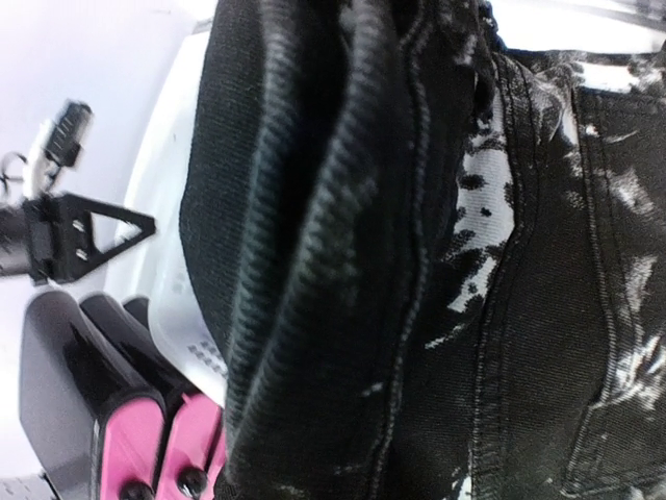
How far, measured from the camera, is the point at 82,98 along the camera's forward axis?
41.9 centimetres

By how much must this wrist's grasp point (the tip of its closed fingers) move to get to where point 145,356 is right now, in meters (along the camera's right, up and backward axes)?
(-0.152, -0.038, -0.173)

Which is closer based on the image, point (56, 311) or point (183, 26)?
point (56, 311)

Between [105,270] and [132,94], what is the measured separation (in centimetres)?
29.3

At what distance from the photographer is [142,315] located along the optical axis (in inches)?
13.74

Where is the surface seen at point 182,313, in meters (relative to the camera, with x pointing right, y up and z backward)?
(-0.126, -0.054, -0.296)

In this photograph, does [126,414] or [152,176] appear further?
[152,176]

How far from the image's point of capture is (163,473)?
0.240m

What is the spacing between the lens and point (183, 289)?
0.972ft

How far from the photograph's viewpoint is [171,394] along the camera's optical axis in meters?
0.243

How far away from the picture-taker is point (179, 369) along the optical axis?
25.9cm

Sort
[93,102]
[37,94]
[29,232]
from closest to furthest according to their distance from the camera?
1. [29,232]
2. [37,94]
3. [93,102]

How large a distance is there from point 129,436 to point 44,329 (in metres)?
0.139

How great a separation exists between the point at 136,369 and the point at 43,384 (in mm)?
108

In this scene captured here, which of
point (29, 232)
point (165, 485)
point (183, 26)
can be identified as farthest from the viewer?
point (183, 26)

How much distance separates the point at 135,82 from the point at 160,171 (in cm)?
17.2

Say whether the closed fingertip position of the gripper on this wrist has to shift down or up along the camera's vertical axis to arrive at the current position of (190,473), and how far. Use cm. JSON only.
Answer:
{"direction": "down", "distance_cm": 14.3}

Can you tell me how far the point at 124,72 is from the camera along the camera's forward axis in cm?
46.2

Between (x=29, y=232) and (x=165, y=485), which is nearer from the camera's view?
(x=29, y=232)

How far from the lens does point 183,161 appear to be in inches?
17.89

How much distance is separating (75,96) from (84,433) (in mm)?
462

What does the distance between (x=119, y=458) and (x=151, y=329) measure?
115 mm

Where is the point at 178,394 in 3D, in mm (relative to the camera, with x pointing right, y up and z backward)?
(-114, -111, -247)

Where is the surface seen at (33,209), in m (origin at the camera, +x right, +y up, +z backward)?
(-0.205, 0.029, -0.193)

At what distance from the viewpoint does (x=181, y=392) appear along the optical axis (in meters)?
0.250

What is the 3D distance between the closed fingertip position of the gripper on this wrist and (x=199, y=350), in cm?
21.3
